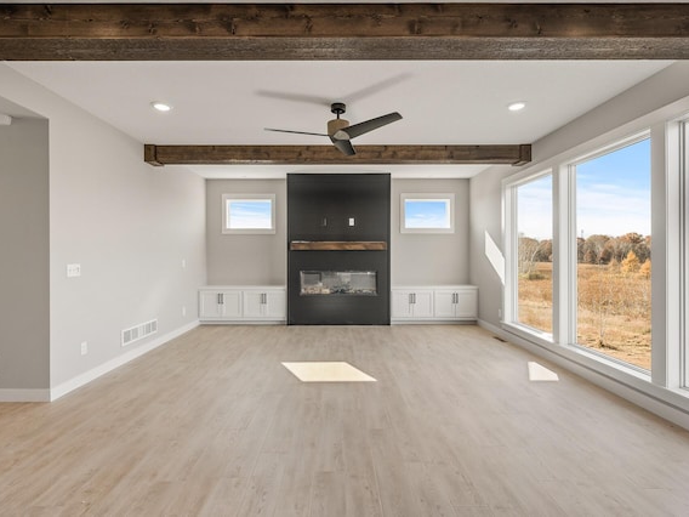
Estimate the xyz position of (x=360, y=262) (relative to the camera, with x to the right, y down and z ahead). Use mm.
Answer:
(304, 78, 6884)

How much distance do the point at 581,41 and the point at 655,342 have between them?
95.2 inches

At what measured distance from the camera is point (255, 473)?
85.1 inches

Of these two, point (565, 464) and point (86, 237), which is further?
point (86, 237)

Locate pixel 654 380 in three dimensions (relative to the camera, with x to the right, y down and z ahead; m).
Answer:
(2.51, 0.99, 3.03)

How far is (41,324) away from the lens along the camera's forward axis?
3.27m

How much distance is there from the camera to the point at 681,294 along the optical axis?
2.93 m

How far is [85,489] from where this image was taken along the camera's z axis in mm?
2025

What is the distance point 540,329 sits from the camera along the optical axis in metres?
4.98

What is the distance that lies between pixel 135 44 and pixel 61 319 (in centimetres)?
257

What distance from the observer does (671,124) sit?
9.57 ft

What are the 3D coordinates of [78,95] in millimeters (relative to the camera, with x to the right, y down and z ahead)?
(-2410, -1478, 3370)

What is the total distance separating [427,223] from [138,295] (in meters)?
5.04

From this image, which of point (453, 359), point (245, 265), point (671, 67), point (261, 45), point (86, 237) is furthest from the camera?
point (245, 265)

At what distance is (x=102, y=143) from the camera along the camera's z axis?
13.3 ft

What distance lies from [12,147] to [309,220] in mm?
4253

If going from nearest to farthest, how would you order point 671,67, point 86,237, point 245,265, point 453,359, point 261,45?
point 261,45
point 671,67
point 86,237
point 453,359
point 245,265

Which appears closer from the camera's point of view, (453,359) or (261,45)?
(261,45)

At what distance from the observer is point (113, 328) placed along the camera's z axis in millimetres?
4223

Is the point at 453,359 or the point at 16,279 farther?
the point at 453,359

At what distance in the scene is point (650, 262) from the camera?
3.16 m

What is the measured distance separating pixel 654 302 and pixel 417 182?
15.3ft

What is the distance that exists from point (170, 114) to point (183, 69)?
1109mm
